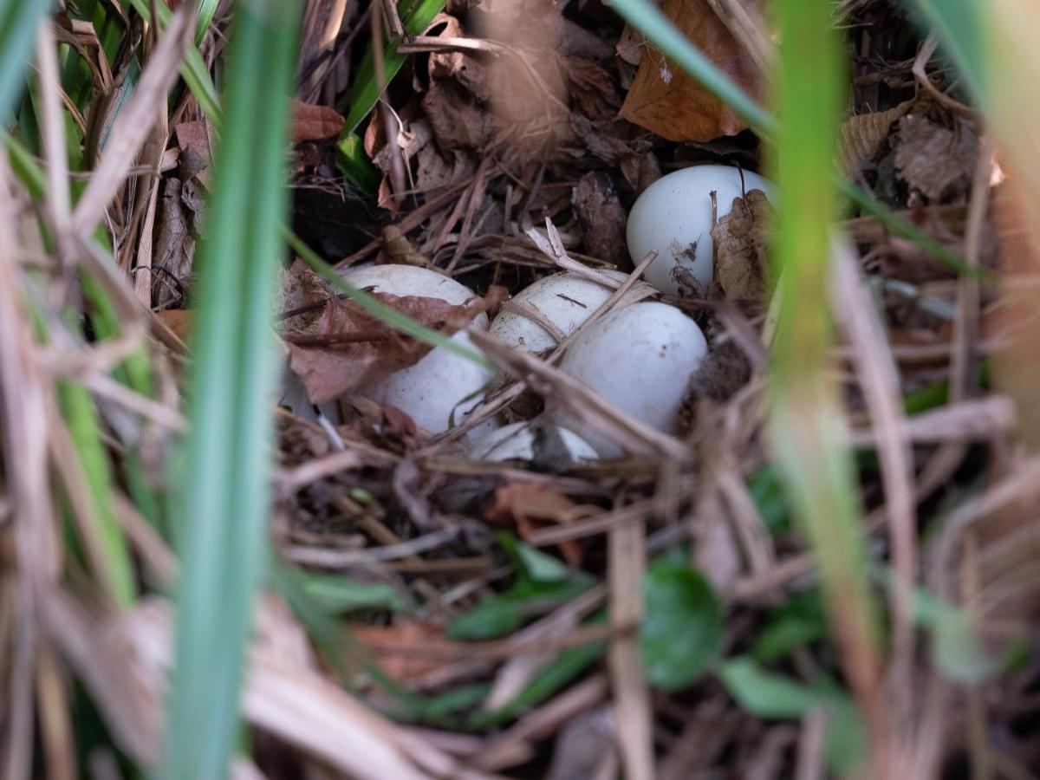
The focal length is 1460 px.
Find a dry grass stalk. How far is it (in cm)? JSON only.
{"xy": [893, 466], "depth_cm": 38.9}
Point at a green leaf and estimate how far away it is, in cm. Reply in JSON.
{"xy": [522, 594], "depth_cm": 43.5}
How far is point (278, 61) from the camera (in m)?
0.409
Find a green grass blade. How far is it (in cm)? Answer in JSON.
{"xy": [98, 488], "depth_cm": 39.7}
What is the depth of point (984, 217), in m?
0.490
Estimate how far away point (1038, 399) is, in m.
0.427
